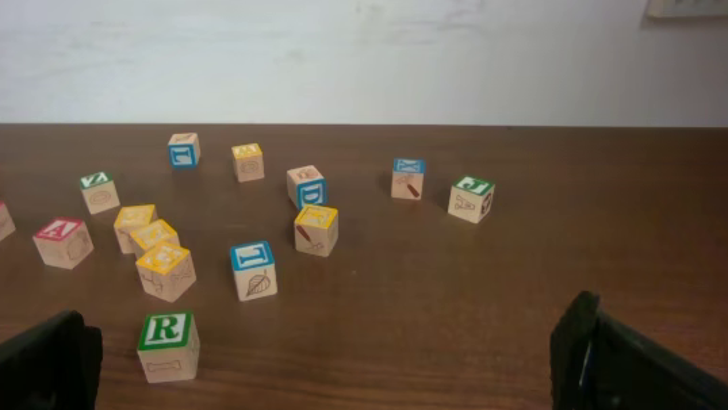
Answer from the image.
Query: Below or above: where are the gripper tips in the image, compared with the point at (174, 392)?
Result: above
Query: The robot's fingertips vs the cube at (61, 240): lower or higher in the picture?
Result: lower
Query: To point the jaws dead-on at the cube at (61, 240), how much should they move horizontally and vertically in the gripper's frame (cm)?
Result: 20.5cm to the left, then 12.9cm down
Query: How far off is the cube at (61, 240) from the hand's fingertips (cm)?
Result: 34.0cm
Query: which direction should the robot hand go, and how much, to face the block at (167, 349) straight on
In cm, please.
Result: 8.4cm to the left, then 13.5cm down
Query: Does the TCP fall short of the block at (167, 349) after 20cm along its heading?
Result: nope
